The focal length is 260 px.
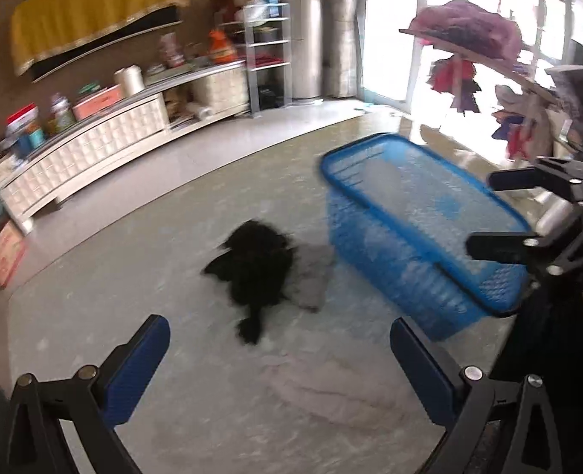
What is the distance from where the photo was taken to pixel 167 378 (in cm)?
24.4

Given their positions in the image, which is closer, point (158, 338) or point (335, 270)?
point (158, 338)

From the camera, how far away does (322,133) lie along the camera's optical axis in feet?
2.024

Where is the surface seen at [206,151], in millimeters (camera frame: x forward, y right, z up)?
(1399, -488, 497)

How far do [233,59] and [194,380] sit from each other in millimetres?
1717

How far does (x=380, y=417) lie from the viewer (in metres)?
0.213

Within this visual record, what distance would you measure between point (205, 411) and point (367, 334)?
0.667 feet

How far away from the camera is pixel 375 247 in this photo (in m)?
0.279

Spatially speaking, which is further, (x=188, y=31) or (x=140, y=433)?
(x=188, y=31)

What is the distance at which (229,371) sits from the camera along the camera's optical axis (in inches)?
10.12

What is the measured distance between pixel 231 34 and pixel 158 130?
0.833 meters

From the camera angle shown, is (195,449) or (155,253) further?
(155,253)

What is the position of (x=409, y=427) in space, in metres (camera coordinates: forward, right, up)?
(0.205, 0.130, -0.203)

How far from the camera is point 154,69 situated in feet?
3.705

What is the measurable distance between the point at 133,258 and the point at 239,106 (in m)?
1.578

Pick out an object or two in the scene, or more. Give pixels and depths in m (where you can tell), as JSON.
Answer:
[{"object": "pale white cloth", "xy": [317, 393], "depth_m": 0.230}, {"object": "clothes rack", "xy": [479, 60]}, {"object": "black soft toy", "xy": [252, 261], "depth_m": 0.301}, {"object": "grey cloth", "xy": [310, 274], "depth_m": 0.334}]

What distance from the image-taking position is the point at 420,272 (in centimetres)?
23.1

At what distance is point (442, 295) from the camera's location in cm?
21.9
